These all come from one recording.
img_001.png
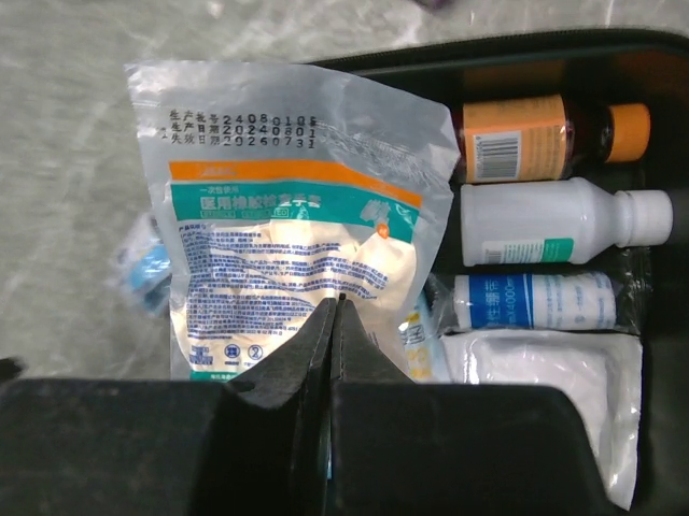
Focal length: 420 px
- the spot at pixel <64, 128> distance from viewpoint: 0.35 metres.
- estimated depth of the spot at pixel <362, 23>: 0.28 metres.
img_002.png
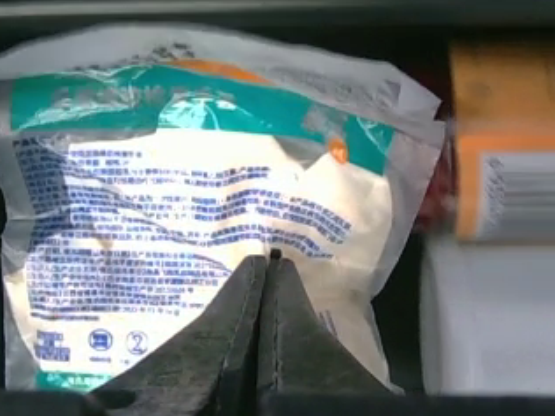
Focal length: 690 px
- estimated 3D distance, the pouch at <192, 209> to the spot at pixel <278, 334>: 0.05 metres.
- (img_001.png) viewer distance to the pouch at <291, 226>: 0.14 metres.
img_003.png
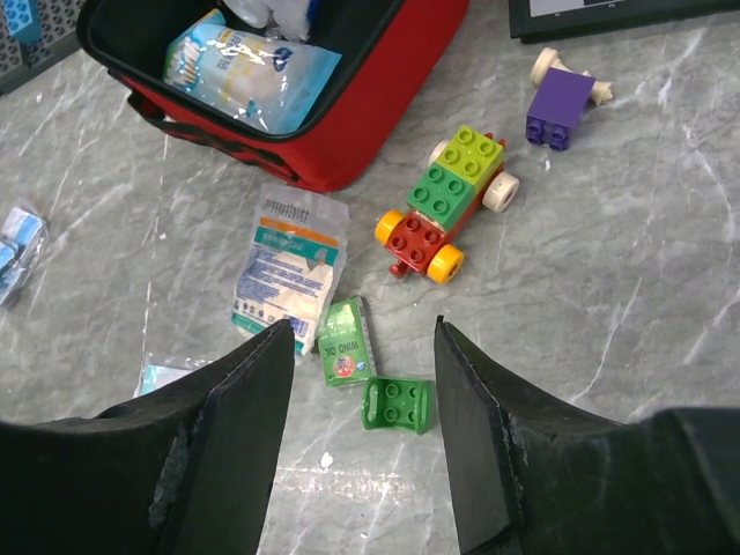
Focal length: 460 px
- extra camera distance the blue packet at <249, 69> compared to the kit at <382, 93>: 0.07 metres.
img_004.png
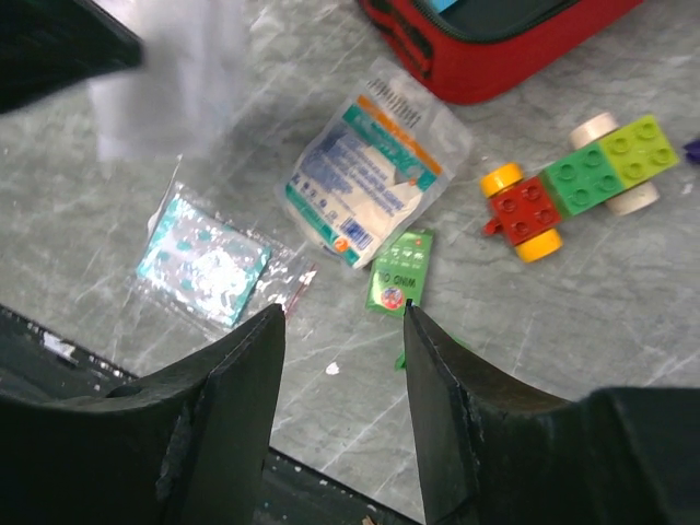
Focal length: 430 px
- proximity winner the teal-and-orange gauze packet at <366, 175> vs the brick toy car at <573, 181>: The brick toy car.
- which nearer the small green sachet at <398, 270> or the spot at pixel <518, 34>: The spot at pixel <518, 34>.
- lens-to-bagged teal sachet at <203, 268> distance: 0.32 metres.
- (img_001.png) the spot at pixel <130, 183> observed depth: 0.33 metres.
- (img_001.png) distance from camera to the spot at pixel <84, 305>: 0.35 metres.
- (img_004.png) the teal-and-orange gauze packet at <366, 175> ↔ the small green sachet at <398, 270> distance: 0.07 metres.
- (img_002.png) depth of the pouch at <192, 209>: 0.14 metres.
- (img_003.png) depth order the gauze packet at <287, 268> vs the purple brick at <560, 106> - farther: The gauze packet.
